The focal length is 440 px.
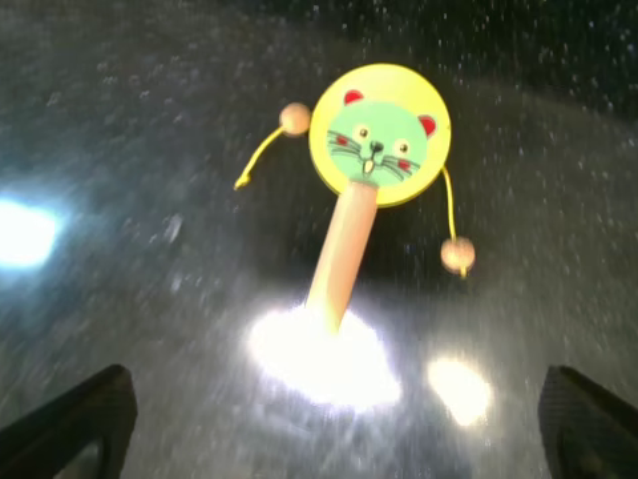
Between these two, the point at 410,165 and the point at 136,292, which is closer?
the point at 410,165

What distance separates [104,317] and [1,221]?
63mm

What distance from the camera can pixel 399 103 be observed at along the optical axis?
6.05 inches

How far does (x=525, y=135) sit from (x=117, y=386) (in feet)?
0.50

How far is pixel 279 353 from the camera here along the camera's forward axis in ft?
0.59

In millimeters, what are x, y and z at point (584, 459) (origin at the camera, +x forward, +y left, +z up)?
(66, -40, -33)

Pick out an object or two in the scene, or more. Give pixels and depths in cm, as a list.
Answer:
- rattle (379, 140): 15.5 cm

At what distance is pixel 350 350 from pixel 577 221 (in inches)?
3.83

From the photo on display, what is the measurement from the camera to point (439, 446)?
0.17 meters

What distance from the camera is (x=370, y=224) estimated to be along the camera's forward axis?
0.513 feet

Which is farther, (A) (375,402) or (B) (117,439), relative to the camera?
(A) (375,402)

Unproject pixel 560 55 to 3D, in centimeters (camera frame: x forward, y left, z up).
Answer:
(15.4, -8.4, 6.5)

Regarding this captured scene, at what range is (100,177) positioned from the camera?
182 mm

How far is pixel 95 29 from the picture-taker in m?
0.17

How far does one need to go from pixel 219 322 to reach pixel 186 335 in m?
0.02

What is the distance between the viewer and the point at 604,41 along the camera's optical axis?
15.2cm

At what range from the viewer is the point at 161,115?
0.577 ft
